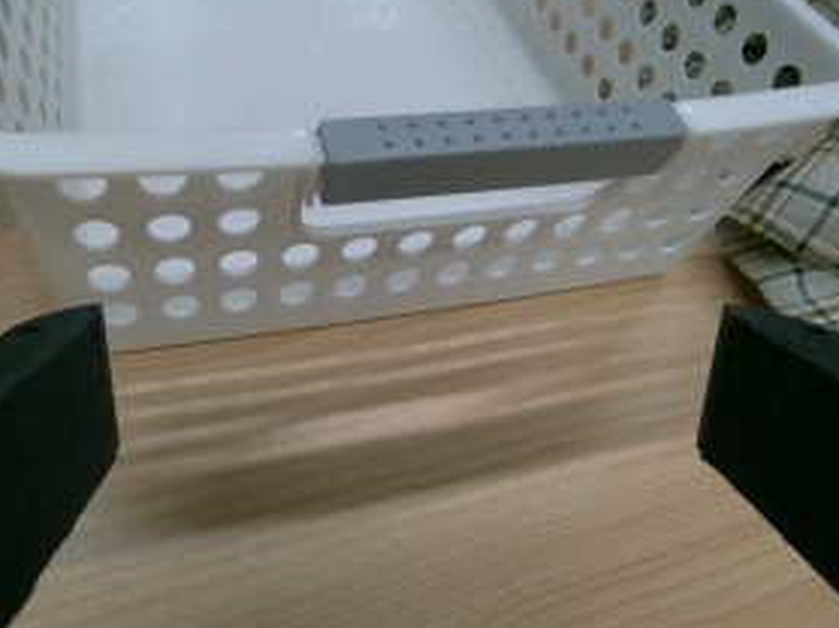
Q1. Who's farther from the camera here, the white basket or the grey handle strip?
A1. white basket

Q2. open gripper how much for the grey handle strip, in cm?
A2. 1.5

